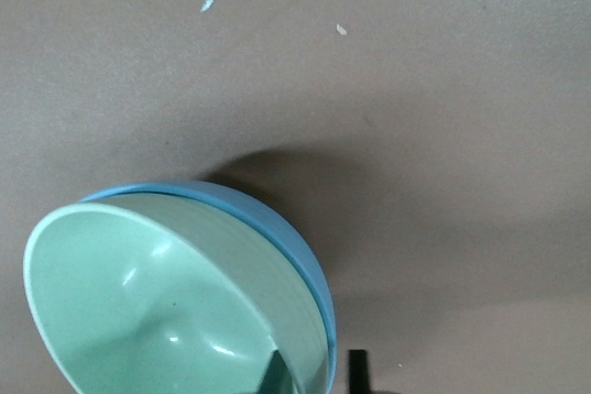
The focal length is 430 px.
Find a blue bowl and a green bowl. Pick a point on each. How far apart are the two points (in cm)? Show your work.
Blue bowl: at (242, 206), depth ≈ 15.8 cm
Green bowl: at (164, 304), depth ≈ 20.9 cm
Gap in the image plane ≈ 6.9 cm
Depth gap = 20.9 − 15.8 = 5.1 cm
Straight-line distance = √(gap in the image plane² + depth gap²) = √(6.9² + 5.1²) = 8.6 cm
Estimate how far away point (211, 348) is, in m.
0.215
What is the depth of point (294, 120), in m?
0.188
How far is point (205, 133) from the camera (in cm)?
19.7
